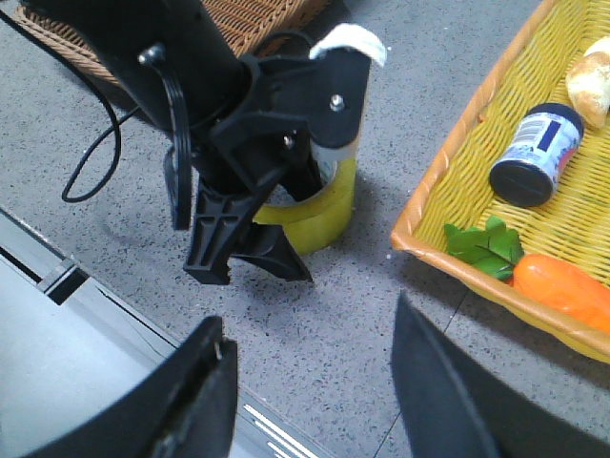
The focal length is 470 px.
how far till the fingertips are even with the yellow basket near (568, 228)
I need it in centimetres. 23.8 centimetres.
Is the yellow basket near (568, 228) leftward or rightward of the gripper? Right.
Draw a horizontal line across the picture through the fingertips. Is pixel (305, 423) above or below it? Below.
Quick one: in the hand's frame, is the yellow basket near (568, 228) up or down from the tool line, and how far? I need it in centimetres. Down: 6.3 centimetres.
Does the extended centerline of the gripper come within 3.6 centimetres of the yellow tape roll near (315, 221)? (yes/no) No.
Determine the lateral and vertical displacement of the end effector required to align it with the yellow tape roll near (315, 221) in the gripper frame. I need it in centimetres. Right: 0.5 centimetres, down: 5.1 centimetres.
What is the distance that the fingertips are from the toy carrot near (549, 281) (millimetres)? 233 millimetres.
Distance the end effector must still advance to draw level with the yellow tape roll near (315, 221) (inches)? 8.6 inches.
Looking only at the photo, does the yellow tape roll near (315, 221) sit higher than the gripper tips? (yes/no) Yes.
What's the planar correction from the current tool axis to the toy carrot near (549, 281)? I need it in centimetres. Right: 14.9 centimetres, down: 6.9 centimetres.
